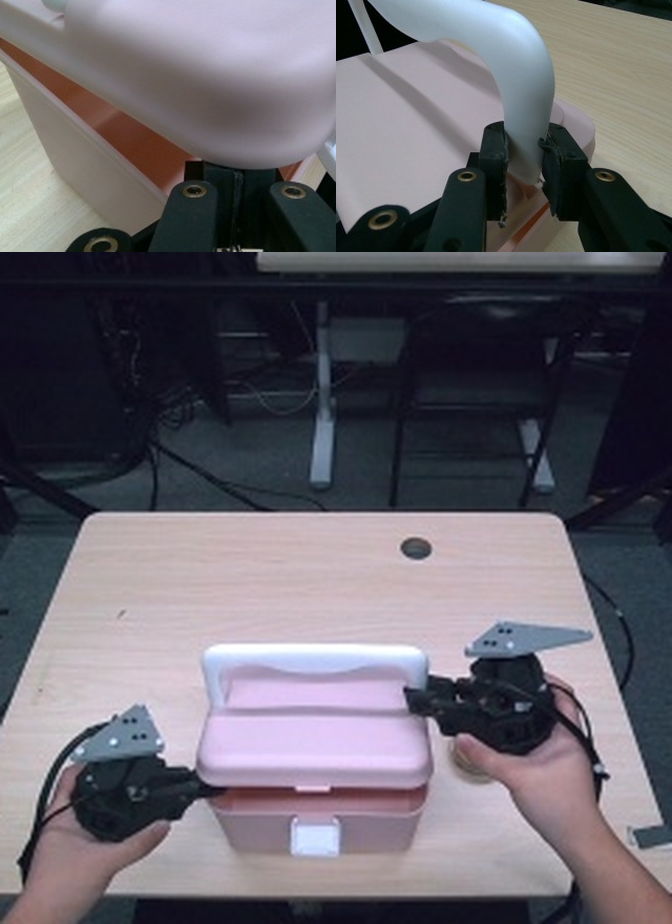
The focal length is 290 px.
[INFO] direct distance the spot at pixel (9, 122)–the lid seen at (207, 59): 24cm
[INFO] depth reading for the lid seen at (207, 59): 7cm
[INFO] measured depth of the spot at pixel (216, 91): 7cm
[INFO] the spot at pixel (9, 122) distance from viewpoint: 26cm
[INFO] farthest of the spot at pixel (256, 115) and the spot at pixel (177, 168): the spot at pixel (177, 168)
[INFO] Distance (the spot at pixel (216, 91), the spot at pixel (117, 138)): 21cm
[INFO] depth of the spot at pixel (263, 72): 7cm
